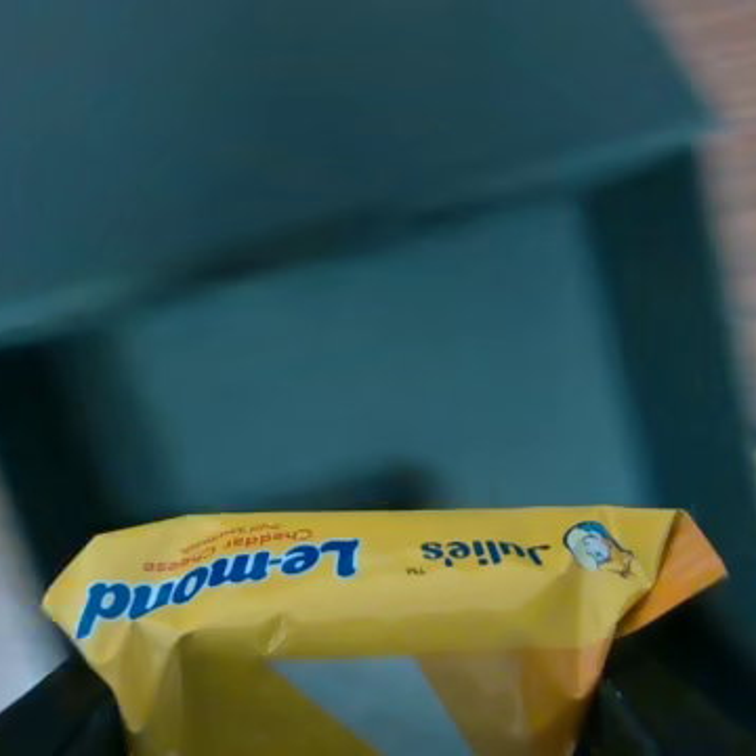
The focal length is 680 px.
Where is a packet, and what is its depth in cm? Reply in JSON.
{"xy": [339, 633], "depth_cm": 6.6}
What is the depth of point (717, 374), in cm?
18.9
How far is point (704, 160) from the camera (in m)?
0.17
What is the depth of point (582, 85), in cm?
17.2
